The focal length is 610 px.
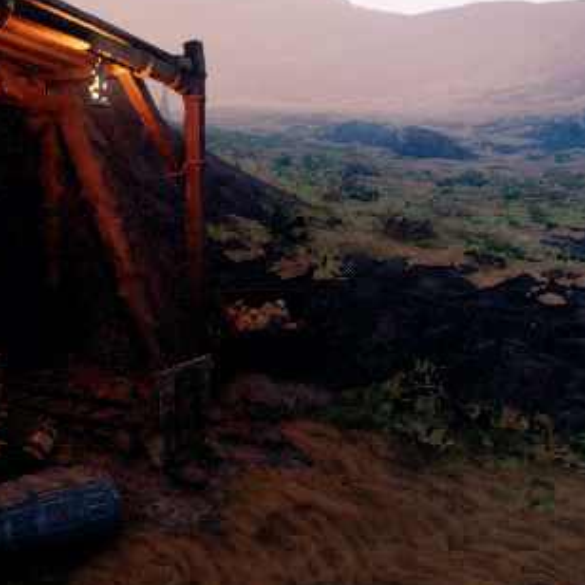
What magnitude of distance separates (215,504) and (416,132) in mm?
51976

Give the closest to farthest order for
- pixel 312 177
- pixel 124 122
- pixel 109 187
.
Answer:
pixel 109 187, pixel 124 122, pixel 312 177

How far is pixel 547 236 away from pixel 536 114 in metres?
56.4

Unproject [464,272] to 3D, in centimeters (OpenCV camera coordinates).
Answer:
(287, -30, 1090)

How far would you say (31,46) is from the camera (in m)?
7.57

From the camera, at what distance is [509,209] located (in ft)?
73.6

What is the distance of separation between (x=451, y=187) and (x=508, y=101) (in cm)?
5767

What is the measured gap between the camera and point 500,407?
355 inches

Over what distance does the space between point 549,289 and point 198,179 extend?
6184 millimetres

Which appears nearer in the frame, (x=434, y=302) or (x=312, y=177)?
(x=434, y=302)

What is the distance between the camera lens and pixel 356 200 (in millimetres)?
19149

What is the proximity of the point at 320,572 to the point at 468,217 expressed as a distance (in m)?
16.0

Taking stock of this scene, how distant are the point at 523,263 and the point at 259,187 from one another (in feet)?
21.3

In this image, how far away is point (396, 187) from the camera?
104 feet

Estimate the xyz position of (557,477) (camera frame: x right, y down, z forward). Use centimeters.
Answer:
(308, 221, 745)

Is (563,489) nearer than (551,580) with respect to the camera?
No

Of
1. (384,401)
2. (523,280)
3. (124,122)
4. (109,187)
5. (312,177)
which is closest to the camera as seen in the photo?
(384,401)

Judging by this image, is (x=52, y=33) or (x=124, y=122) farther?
(x=124, y=122)

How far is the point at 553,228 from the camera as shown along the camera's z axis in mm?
20606

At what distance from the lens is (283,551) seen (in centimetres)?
517

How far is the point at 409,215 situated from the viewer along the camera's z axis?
55.9 feet

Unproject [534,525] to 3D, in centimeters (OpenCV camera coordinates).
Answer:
(235, 231, 617)

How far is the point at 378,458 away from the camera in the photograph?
751 cm
